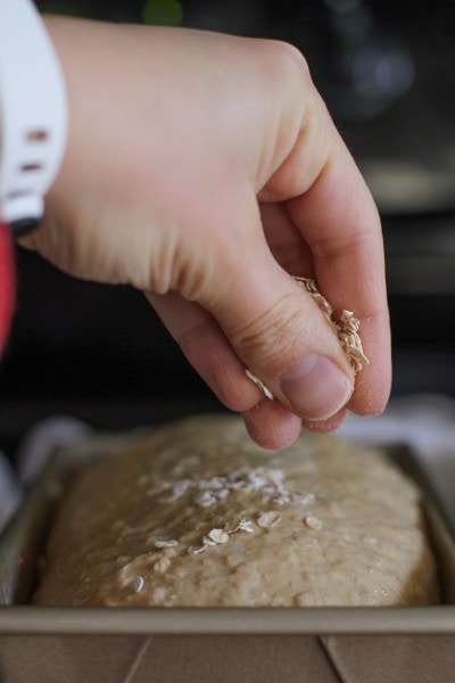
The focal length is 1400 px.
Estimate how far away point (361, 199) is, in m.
0.367
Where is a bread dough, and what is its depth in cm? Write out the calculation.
Location: (239, 524)
Opposite edges: (55, 524), (423, 524)
Size in pixels = 423 - 55 = 368 px
True size ≈ 10.5 cm
Depth = focal length * true size / size in pixels = 1400 * 10.5 / 368 = 39.9 cm
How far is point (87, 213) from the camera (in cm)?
31.2
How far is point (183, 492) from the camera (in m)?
0.420
